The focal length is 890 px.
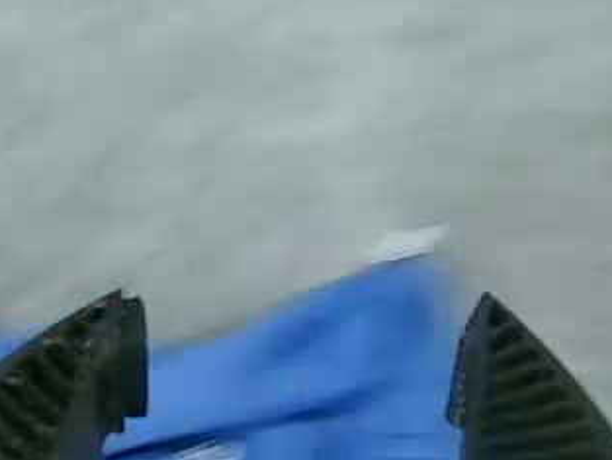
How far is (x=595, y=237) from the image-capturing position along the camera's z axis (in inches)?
10.48

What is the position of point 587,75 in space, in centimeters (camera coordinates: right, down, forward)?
(8.0, -4.5, 26.7)

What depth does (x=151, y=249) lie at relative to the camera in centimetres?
24.3

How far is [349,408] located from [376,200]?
58 mm

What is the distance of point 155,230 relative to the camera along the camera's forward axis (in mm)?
243

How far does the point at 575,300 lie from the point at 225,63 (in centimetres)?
12.0

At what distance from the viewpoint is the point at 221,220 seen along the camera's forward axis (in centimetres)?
24.6

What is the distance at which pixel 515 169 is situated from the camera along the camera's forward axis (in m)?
0.261

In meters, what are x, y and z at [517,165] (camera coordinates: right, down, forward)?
(0.060, -0.019, 0.262)

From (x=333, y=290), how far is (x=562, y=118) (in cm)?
8.3

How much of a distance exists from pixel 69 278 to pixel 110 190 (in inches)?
1.06

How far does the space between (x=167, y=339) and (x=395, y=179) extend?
78 mm

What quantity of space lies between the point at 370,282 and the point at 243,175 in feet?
0.152

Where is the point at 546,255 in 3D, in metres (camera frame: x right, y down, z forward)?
(0.068, 0.007, 0.263)

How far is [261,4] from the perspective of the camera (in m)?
0.249

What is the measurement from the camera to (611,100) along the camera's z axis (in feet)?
0.879

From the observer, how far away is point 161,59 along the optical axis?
0.245 m

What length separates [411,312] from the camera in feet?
0.833
